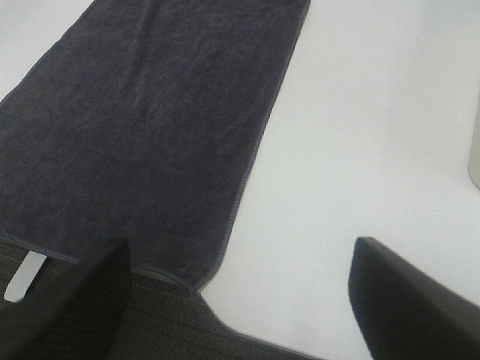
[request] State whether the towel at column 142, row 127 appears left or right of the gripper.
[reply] Left.
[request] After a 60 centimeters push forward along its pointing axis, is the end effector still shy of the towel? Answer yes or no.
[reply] No.
